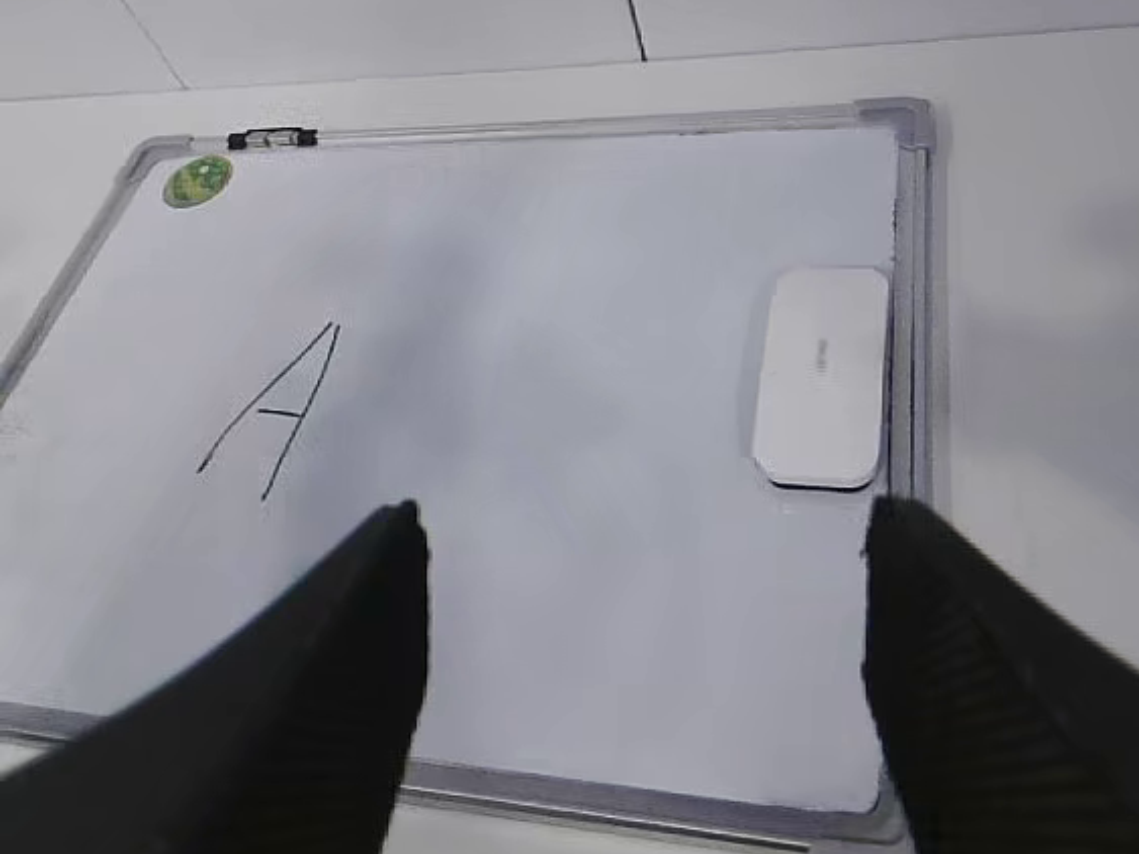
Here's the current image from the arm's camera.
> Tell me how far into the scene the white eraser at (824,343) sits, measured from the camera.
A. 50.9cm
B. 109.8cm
A.
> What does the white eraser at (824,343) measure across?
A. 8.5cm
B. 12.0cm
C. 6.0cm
C.
